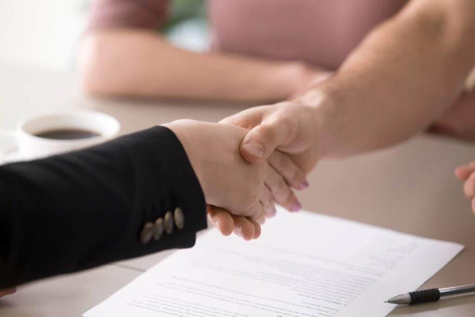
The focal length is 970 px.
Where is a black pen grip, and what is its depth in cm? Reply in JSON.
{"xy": [424, 296], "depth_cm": 92.6}
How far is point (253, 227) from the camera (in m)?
1.010
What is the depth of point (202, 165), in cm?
94.5
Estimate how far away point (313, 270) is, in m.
0.988
